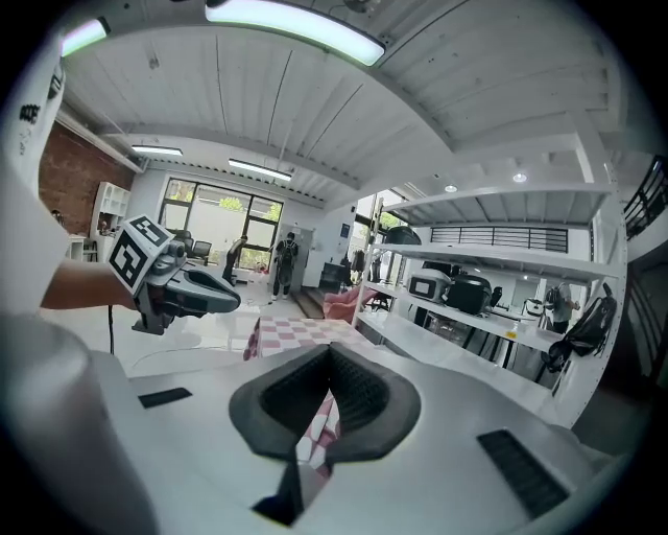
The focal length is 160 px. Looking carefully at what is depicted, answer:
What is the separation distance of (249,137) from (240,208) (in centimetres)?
238.9

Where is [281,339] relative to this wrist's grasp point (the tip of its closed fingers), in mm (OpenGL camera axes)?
(-243, -323, -604)

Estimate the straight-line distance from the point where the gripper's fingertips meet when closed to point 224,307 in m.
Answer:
0.169

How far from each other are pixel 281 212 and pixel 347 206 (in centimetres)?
219.1

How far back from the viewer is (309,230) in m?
4.313

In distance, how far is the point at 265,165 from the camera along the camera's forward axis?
2.953 meters

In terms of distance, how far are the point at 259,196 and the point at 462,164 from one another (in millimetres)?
4659

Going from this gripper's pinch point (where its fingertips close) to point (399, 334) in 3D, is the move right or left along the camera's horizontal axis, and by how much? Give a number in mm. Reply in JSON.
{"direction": "right", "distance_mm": 628}

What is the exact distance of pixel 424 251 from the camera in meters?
1.139

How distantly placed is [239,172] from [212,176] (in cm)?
73.8

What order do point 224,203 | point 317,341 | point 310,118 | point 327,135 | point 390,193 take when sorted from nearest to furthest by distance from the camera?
point 317,341
point 310,118
point 327,135
point 224,203
point 390,193

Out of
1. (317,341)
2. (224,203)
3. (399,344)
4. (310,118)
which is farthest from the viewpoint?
(224,203)

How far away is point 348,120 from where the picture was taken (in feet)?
5.002

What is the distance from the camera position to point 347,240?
524.7 cm

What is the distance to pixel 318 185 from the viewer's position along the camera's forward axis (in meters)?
3.663

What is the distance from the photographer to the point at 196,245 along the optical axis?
3187 mm

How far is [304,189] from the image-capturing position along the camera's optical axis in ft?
13.403

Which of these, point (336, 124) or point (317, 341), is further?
point (336, 124)

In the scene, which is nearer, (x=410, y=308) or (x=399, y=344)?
(x=399, y=344)

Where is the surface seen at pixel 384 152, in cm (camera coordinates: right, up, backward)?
(77.3, 162.9, -197.2)

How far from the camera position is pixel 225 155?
2.570 m

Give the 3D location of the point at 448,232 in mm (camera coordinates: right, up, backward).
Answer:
(4945, 1290, -5749)

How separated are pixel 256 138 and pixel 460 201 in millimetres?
2887

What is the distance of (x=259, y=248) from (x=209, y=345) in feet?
10.812

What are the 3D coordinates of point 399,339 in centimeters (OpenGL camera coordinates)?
(58.9, -67.0, -124.1)

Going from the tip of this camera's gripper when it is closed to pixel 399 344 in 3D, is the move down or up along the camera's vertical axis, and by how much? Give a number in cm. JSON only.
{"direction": "down", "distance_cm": 61.5}

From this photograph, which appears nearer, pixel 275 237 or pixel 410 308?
pixel 410 308
